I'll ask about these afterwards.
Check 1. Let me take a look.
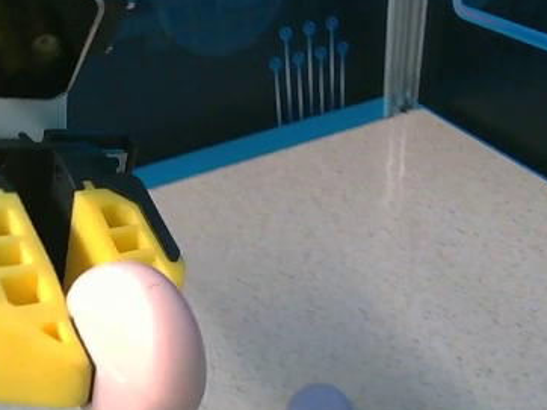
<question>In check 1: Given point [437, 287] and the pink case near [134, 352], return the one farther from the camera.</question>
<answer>Point [437, 287]</answer>
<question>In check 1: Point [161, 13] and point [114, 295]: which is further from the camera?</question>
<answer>Point [161, 13]</answer>
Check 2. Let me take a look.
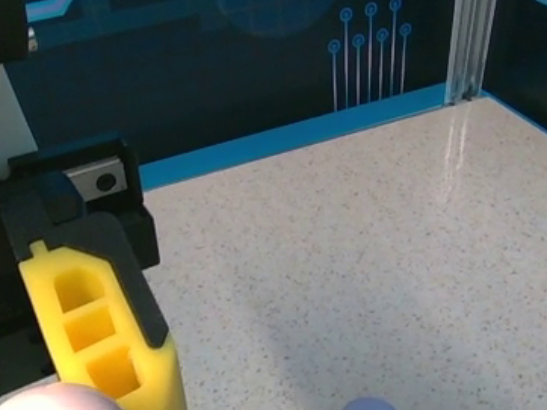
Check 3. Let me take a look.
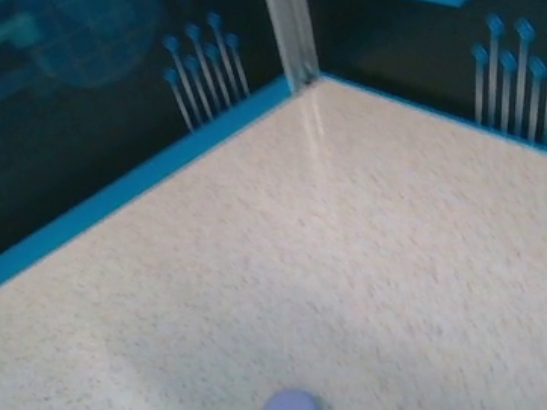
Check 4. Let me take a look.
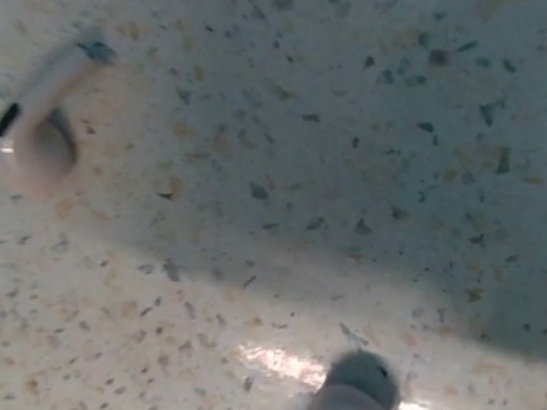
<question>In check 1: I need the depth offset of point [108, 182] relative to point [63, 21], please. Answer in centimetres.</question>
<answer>Roughly 3.1 cm</answer>
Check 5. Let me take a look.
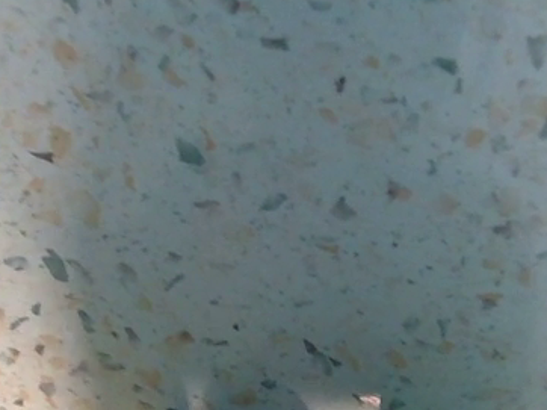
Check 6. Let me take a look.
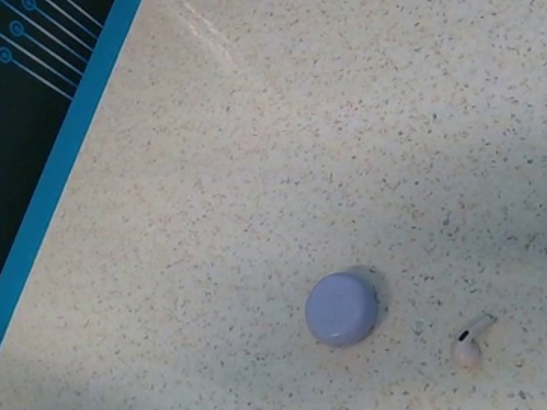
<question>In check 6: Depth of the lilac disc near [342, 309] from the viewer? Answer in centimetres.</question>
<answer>Roughly 38.0 cm</answer>
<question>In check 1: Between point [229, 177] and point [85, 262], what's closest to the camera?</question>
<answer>Point [85, 262]</answer>
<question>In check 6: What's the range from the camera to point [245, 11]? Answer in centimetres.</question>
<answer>Roughly 61.7 cm</answer>
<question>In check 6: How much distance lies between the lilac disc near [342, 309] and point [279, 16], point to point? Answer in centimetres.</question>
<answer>Roughly 32.1 cm</answer>
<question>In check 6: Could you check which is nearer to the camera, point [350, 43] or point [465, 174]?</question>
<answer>Point [465, 174]</answer>
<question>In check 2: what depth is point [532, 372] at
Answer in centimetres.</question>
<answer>Roughly 47.5 cm</answer>
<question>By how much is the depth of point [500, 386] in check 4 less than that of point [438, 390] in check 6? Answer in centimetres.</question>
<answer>23.0 cm</answer>
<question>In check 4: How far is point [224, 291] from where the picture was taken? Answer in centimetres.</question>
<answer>Roughly 12.3 cm</answer>
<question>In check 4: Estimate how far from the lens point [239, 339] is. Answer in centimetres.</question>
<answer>Roughly 12.4 cm</answer>
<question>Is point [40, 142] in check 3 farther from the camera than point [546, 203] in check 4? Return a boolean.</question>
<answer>True</answer>
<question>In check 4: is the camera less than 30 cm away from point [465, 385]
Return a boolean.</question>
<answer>True</answer>
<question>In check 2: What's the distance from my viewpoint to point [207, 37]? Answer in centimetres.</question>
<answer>Roughly 74.6 cm</answer>
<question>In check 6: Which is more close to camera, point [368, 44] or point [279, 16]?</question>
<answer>Point [368, 44]</answer>
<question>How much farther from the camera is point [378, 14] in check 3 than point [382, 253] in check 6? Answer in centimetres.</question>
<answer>40.2 cm</answer>
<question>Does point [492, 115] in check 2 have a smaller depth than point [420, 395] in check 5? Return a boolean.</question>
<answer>False</answer>
